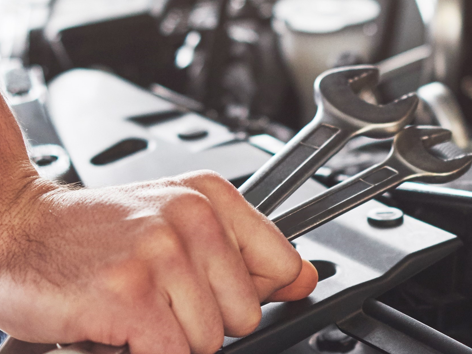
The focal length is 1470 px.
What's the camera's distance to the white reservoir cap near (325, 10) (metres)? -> 0.860
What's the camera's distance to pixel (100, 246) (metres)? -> 0.520
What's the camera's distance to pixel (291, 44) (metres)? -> 0.841
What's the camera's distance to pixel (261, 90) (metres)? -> 0.872
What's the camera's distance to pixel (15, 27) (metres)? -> 0.828
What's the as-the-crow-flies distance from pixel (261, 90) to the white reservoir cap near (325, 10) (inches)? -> 2.4
